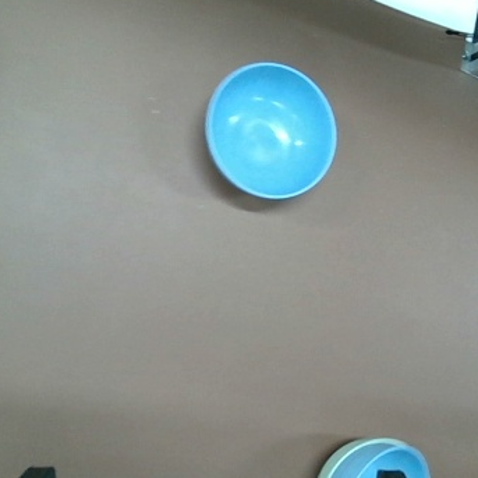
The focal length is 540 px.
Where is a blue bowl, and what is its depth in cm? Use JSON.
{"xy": [271, 133], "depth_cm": 58.4}
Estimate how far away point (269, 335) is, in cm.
59.2
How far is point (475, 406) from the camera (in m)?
0.68
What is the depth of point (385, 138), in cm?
63.7
